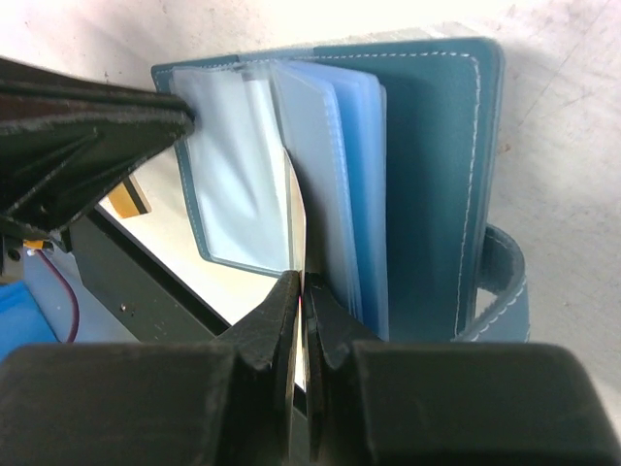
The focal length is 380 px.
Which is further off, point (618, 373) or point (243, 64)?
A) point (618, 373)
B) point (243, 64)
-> B) point (243, 64)
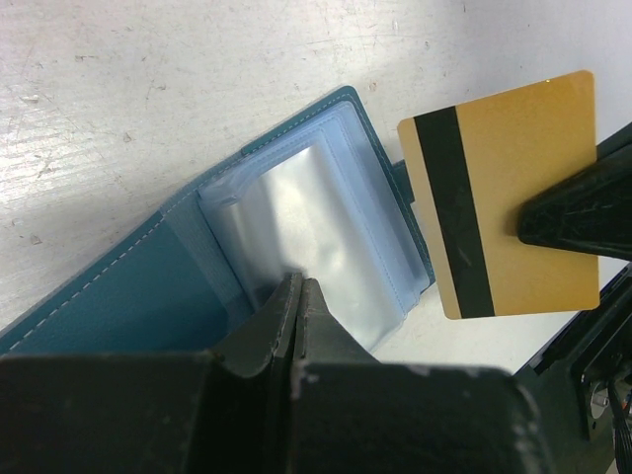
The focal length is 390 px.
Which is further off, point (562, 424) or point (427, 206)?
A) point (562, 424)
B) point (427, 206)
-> A) point (562, 424)
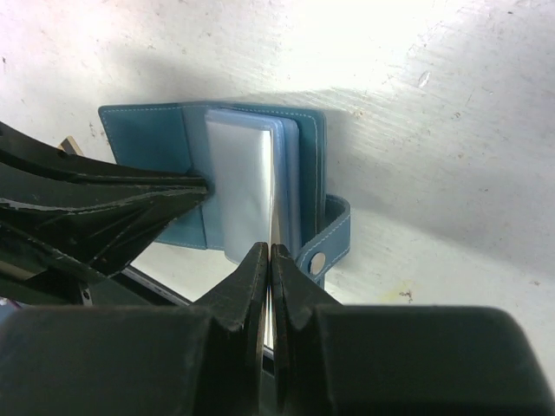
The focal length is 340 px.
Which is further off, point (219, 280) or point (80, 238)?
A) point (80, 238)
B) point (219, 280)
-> B) point (219, 280)
